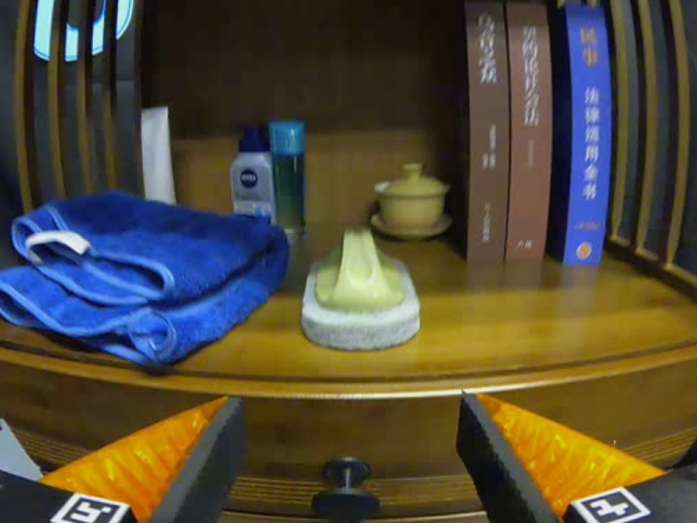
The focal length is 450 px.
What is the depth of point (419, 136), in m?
0.531
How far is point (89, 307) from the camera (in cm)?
23.7
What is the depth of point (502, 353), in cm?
24.2
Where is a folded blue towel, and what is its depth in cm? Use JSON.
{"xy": [140, 273], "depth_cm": 25.8}
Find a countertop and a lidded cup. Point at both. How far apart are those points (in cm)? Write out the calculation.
Countertop: at (549, 318), depth ≈ 27.9 cm
Lidded cup: at (412, 201), depth ≈ 45.5 cm
Difference in the image plane ≈ 12.2 cm
Depth difference = 45.5 - 27.9 = 17.6 cm
Distance = √(difference in the image plane² + depth difference²) = √(12.2² + 17.6²) = 21.4 cm
